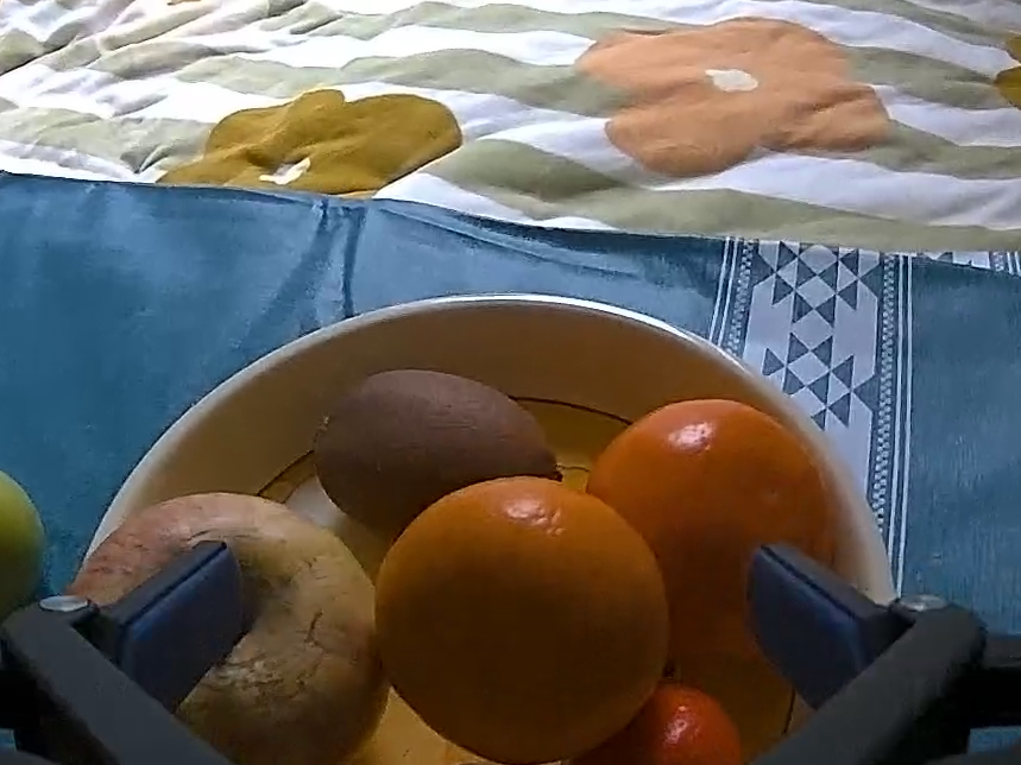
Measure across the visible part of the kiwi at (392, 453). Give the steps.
True span: about 5.9 cm
Endpoints: (318, 482), (519, 406)
Apparent span = sqrt((519 - 318)^2 + (482 - 406)^2) = 215 px
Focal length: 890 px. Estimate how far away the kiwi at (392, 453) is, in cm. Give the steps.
Distance from the camera = focal length * true span / apparent span = 890 * 5.9 / 215 = 24.4 cm
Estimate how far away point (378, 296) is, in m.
0.331
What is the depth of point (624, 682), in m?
0.141
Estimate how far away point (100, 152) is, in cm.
86.8
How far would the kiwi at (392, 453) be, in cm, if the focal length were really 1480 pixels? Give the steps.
Distance from the camera = focal length * true span / apparent span = 1480 * 5.9 / 215 = 40.6 cm
